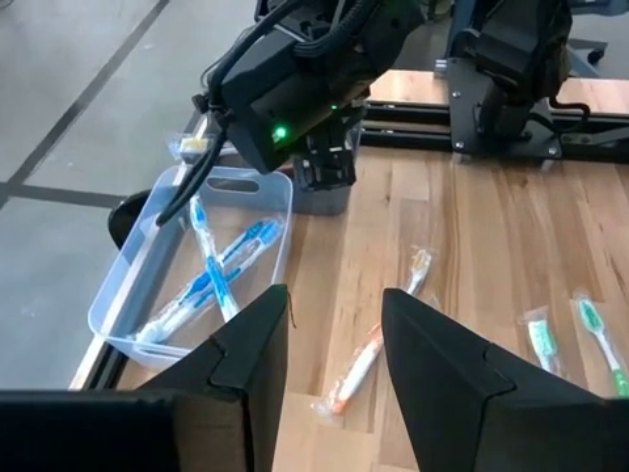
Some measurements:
How far does the camera sit from the spot at pixel (325, 39)? Answer in meters. Answer in JSON.
Answer:
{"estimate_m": 0.247}
Can you tell me which is farther away, the spot at pixel (77, 294) or the spot at pixel (558, 316)? Answer in JSON.
Answer:
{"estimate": "spot at pixel (77, 294)"}
0.041 m — is the spot at pixel (452, 390) closer than that to the camera? Answer in JSON.
Answer:
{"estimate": false}
how far away is the spot at pixel (309, 395) from the camera in this shot
Answer in meters. Answer in JSON.
Answer:
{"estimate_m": 0.367}
Work out whether the spot at pixel (375, 216) or the spot at pixel (451, 316) is the more distant one. Answer in JSON.
Answer:
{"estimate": "spot at pixel (375, 216)"}
In the actual world, the spot at pixel (77, 294) is how far from the spot at pixel (451, 316)? Answer in meters. Answer in JSON.
Answer:
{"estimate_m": 1.431}
